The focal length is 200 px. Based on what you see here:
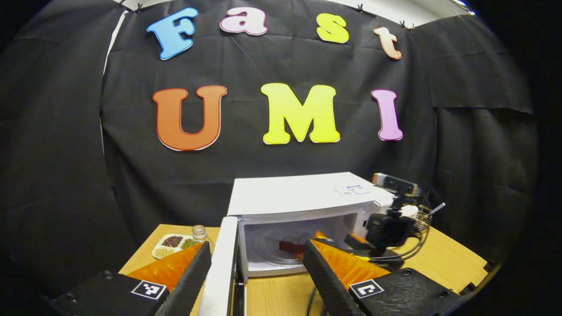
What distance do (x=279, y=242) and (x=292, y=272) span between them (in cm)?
11.1

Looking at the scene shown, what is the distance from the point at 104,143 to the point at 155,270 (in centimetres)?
77.6

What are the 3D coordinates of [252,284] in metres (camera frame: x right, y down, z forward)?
(-0.061, 0.351, 0.366)

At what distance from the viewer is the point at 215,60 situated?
2.126 ft

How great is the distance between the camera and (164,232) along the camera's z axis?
54.5 centimetres

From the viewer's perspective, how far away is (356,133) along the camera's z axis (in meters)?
0.81

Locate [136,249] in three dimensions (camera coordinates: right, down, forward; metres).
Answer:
(-0.651, 0.482, 0.592)

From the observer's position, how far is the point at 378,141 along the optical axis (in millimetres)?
819

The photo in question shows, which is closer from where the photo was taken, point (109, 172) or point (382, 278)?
point (382, 278)

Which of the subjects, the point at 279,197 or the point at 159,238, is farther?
the point at 159,238

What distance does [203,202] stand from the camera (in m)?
0.66

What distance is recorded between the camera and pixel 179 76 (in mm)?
615

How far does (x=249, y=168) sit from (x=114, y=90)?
0.70 m

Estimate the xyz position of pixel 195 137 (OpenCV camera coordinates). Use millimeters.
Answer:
(-315, -87, 652)

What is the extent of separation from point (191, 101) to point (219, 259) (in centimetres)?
64.5

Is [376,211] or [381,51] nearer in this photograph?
[376,211]

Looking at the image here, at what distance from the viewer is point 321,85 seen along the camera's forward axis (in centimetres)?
77.0

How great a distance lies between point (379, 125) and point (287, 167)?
0.50 metres

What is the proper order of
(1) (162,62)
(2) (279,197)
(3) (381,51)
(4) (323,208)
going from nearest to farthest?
(4) (323,208), (2) (279,197), (1) (162,62), (3) (381,51)

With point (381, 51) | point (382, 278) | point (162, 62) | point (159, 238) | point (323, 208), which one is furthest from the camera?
point (381, 51)

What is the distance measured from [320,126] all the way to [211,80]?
49.2 centimetres

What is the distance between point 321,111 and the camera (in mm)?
778

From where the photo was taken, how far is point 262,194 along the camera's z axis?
43.2 centimetres
